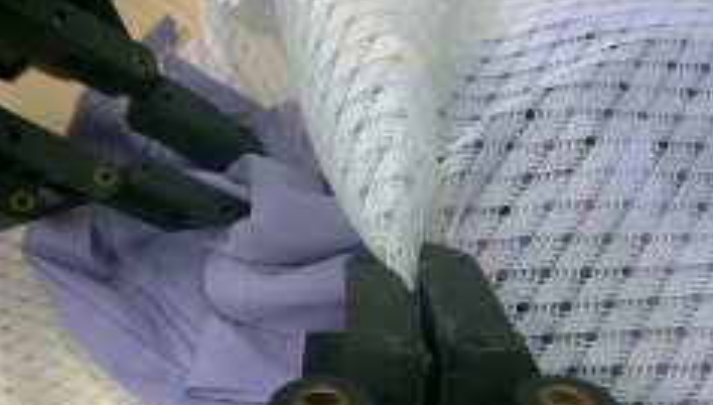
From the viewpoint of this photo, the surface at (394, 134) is 10.4 cm away.
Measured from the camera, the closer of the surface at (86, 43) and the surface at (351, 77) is the surface at (351, 77).
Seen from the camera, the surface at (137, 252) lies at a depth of 21.6 cm.
